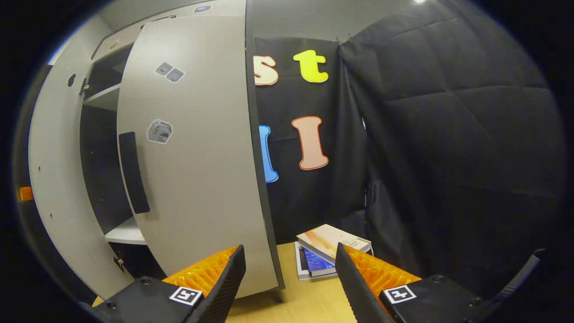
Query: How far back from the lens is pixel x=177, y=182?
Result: 265 mm
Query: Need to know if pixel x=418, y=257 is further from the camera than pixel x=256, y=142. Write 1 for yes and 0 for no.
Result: 1
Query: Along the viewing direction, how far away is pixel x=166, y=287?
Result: 56 mm
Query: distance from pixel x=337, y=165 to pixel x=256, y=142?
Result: 748 mm
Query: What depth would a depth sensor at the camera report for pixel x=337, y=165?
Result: 990 mm
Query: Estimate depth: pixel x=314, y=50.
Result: 957 mm
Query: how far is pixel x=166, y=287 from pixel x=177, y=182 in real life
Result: 243 mm
